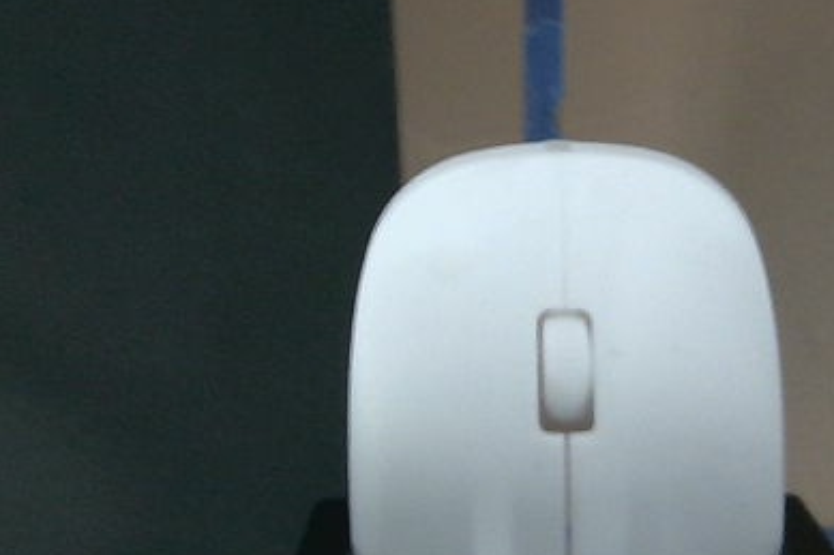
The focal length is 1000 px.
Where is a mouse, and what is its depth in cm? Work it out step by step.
Pixel: (567, 397)
Opposite edges: (350, 422), (781, 422)
Size in pixels = 781 - 350 = 431 px
True size ≈ 5.7 cm
Distance from the camera = focal length · true size / size in pixels = 1000 · 5.7 / 431 = 13.2 cm
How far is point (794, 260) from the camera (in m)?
0.26
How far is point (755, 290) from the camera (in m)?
0.13
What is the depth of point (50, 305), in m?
0.25
